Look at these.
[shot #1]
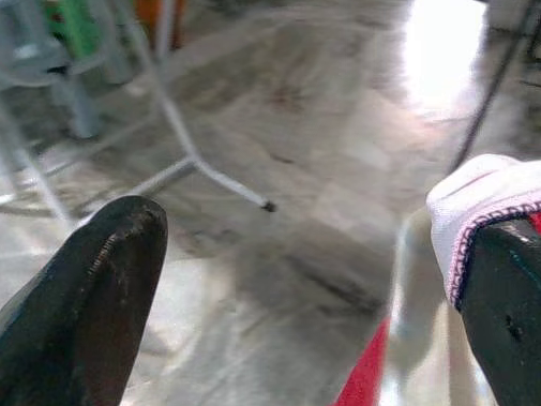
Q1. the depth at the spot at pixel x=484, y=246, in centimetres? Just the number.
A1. 8

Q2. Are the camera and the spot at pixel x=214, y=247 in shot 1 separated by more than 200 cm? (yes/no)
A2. No

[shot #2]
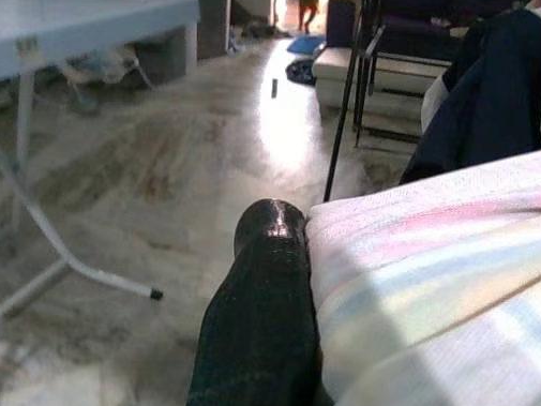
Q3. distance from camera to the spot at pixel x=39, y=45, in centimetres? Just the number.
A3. 54

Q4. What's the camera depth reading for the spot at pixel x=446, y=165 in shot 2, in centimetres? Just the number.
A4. 59

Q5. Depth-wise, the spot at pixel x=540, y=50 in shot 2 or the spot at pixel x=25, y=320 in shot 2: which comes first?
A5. spot at pixel x=540, y=50 in shot 2

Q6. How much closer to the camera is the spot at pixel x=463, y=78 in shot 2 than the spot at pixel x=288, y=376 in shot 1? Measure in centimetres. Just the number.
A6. 21

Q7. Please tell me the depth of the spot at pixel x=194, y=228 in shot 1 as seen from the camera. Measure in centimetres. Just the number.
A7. 109

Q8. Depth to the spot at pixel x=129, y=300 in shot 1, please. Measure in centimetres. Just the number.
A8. 8

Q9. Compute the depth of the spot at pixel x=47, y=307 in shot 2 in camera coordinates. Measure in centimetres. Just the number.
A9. 104

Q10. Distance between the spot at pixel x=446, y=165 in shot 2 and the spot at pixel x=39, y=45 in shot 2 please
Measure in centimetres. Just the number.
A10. 55

